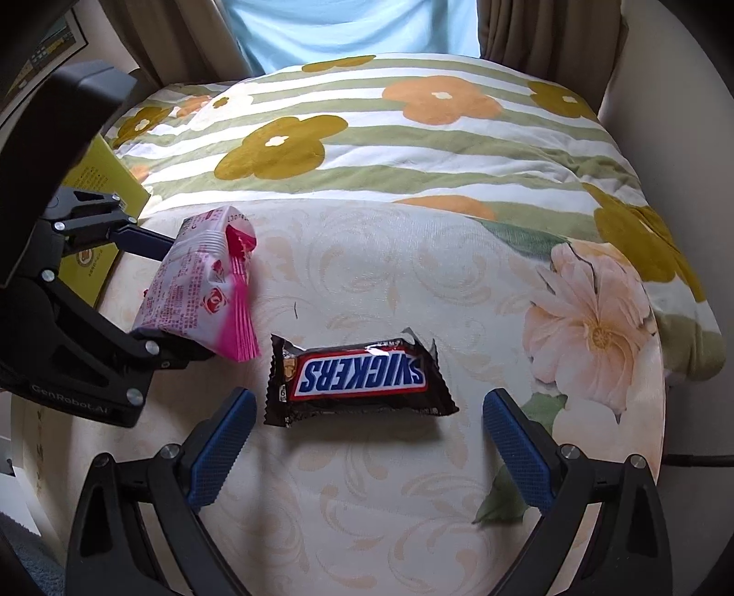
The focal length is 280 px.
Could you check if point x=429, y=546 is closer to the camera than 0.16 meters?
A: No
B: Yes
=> B
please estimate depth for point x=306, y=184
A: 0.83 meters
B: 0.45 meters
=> B
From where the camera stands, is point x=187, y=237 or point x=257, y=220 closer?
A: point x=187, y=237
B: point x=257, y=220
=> A
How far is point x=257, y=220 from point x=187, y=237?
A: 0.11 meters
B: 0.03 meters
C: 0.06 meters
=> C
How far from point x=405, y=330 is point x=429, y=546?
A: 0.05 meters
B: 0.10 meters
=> B
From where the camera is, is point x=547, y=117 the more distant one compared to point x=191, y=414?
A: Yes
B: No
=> A
